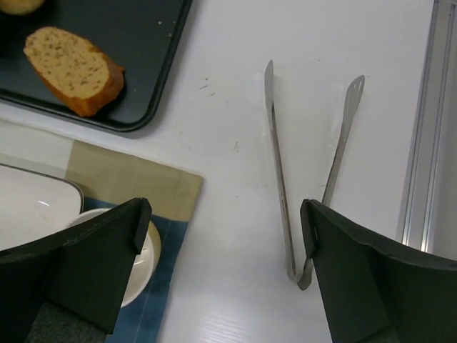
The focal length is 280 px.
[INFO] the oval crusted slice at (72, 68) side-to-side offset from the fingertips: Left 17.6 cm
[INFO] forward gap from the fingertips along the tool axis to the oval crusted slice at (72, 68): 20.1 cm
